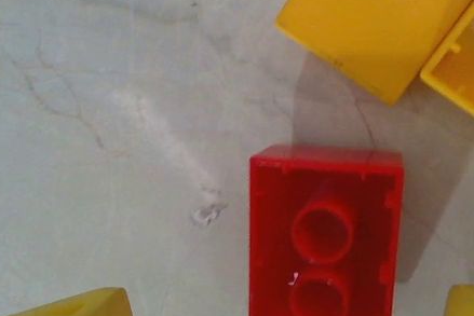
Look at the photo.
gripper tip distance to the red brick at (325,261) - 1.4 centimeters
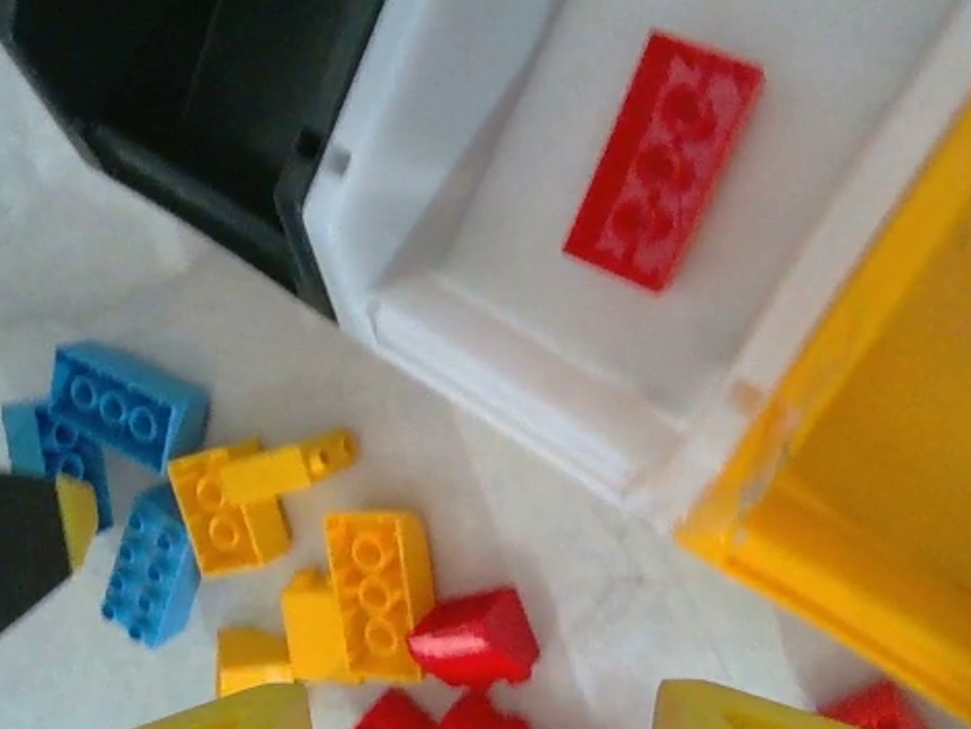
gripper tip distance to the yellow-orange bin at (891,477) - 19.0 centimeters
